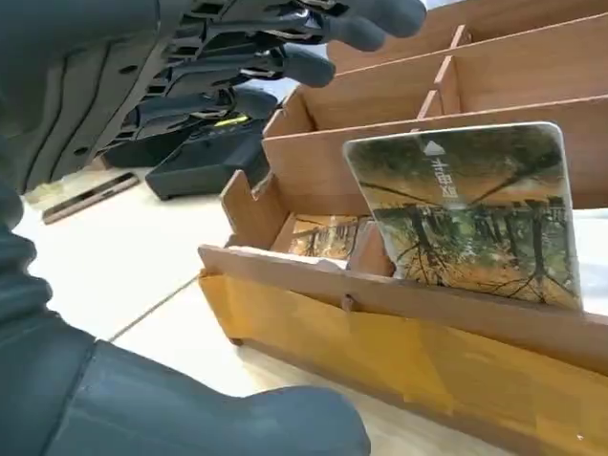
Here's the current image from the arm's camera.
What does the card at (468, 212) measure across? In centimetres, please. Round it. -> 5 centimetres
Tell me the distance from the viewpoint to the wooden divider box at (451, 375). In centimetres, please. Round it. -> 15 centimetres
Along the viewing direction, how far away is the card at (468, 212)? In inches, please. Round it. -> 4 inches
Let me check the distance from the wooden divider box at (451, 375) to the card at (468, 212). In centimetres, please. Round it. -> 7 centimetres
